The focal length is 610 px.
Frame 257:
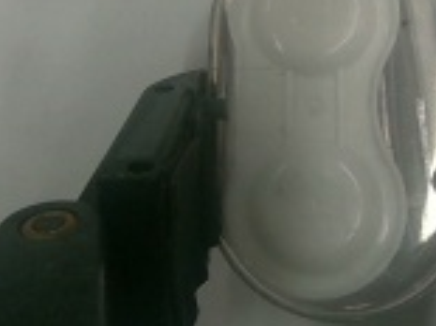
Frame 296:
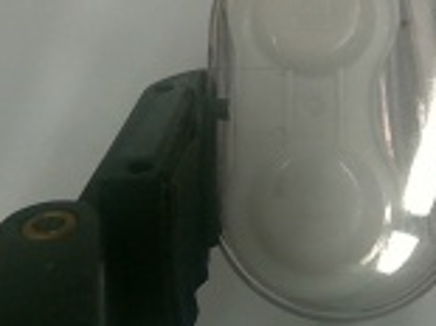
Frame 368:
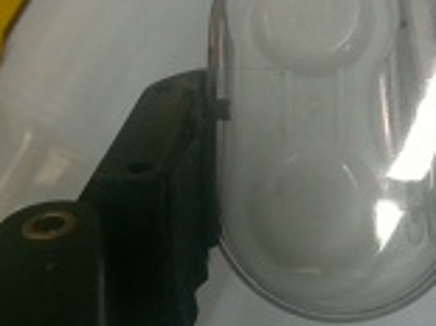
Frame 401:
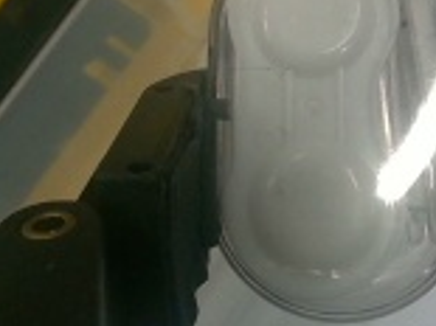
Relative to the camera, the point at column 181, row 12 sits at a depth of 9 inches.
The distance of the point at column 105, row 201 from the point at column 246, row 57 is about 1 inch.
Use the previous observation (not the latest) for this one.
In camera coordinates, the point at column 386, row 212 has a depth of 3 inches.
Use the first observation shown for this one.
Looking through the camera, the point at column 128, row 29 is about 5 inches away.
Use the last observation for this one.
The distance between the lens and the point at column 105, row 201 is 3 inches.
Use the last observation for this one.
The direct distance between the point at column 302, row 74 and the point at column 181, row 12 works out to 6 inches.
